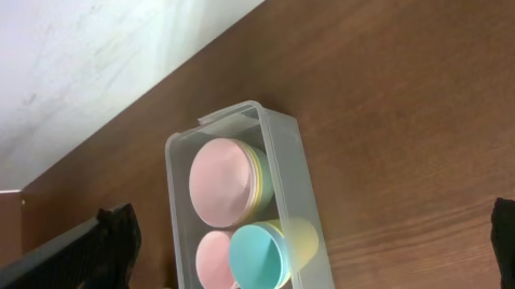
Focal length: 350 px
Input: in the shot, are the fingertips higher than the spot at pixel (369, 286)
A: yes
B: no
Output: A
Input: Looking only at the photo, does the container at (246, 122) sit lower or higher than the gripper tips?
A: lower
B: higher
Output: B
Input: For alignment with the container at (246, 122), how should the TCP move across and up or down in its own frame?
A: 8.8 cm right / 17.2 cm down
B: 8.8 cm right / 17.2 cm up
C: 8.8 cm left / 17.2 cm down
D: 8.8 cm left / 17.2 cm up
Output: C
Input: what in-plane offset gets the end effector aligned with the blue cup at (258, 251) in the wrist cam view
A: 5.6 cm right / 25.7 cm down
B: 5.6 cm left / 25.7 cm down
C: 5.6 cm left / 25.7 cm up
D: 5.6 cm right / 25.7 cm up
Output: B
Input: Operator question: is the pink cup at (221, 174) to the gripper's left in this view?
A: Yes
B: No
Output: A
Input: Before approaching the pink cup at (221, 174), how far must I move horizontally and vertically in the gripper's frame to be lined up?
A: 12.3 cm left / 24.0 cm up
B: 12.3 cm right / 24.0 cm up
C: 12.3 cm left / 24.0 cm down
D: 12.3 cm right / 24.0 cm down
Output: C
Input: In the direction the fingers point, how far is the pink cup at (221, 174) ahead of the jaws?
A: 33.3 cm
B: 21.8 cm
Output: A
